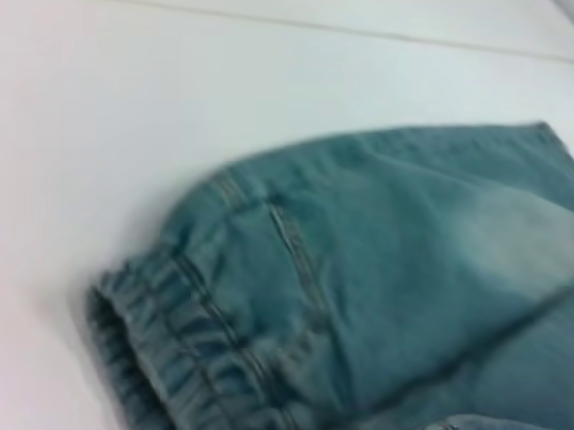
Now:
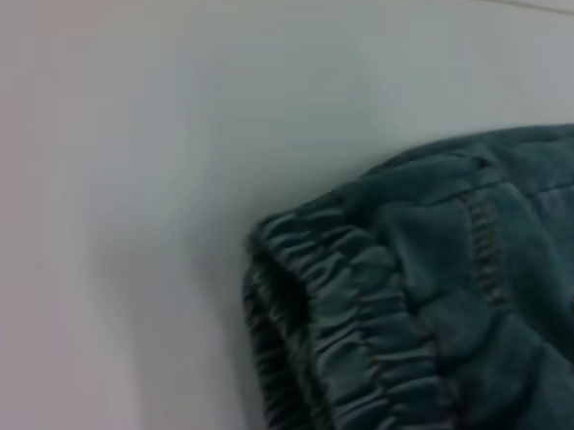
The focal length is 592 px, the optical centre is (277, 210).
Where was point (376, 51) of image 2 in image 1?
[185, 65]
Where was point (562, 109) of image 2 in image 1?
[355, 110]
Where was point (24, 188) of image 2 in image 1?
out of view
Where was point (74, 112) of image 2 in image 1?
out of view
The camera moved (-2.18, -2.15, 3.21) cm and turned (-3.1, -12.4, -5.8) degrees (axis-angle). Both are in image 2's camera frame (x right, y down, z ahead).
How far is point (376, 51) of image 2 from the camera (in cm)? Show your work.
Same point in image 1: (185, 65)
Lens distortion: small
Without the rotation = (185, 65) rotated by (3.1, 12.4, 5.8) degrees = (330, 30)
Parallax in x = 330 - 376 = -46 px
Pixels from centre = 330 - 277 = 53 px
Depth = (focal length * move right - pixels from centre * move ahead) / parallax = (592 * (-2.18) - 53 * 3.21) / (-46) = (-1290.56 - 170.13) / (-46) = -1460.69 / (-46) = 31.8 cm
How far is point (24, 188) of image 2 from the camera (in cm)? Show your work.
Same point in image 1: out of view, so can't triangulate
Depth ≈ 21.0 cm
